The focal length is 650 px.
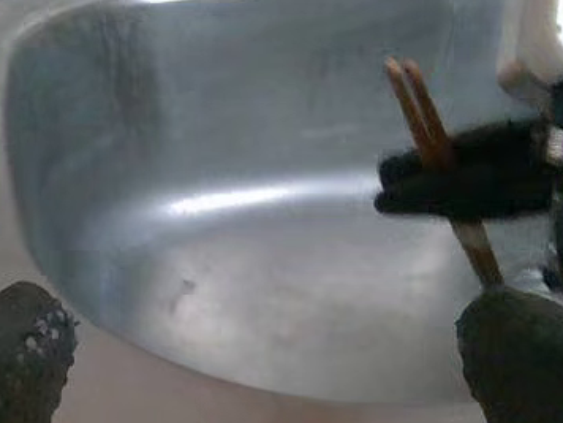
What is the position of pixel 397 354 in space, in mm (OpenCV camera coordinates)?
(74, 93, 418)

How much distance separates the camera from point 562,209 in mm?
168

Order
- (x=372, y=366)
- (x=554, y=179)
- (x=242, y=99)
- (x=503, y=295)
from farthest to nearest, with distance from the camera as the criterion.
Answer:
(x=242, y=99)
(x=372, y=366)
(x=554, y=179)
(x=503, y=295)

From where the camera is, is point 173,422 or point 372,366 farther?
point 372,366

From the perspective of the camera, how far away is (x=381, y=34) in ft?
1.63

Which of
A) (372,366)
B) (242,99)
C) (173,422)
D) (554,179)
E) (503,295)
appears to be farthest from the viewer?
(242,99)

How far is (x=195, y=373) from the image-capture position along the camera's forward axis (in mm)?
144

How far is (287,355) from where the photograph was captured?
15.97 inches

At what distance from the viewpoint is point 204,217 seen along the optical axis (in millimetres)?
491

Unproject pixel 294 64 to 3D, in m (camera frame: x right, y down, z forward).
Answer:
(0.008, -0.106, 0.482)

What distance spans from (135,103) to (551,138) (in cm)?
31.6

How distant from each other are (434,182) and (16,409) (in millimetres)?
215

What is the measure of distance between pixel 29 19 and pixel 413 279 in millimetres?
309

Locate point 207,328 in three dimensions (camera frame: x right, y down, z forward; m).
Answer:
(-0.050, 0.079, 0.421)

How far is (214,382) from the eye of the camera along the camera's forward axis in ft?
0.47

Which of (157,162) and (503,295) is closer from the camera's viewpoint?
(503,295)

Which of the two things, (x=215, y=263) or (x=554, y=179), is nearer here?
(x=554, y=179)

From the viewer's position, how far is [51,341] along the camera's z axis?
8.8 cm

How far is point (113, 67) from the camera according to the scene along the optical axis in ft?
1.35

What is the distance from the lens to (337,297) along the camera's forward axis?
1.485 feet

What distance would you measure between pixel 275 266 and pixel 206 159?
98mm

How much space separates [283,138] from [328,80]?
5.4 centimetres
